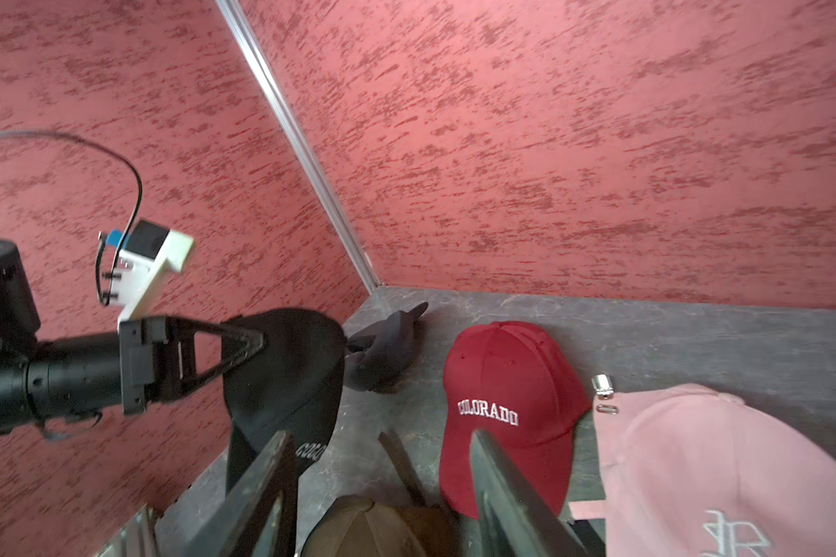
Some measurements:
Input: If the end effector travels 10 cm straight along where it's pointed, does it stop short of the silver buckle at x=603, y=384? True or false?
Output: true
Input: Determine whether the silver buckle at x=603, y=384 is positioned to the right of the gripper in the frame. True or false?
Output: true
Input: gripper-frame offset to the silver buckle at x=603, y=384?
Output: right: 29.3 cm; down: 22.6 cm; forward: 25.2 cm
